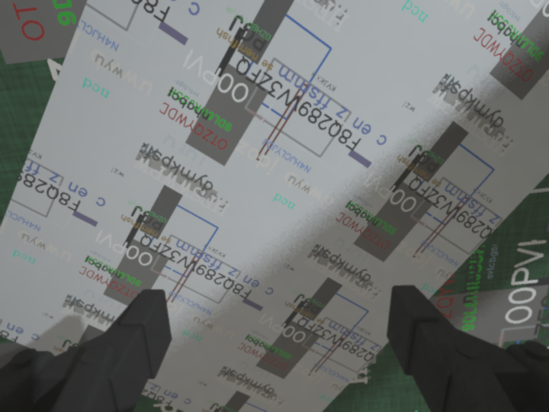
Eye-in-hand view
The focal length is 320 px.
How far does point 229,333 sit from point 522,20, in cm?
Just about 20.2 cm.
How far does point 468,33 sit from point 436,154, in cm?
Just about 5.0 cm.
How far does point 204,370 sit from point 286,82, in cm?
Just about 16.8 cm.
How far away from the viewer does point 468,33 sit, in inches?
It's roughly 5.2 in from the lens.
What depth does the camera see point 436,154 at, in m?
Looks like 0.149 m.
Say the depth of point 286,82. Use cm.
13.7 cm from the camera.
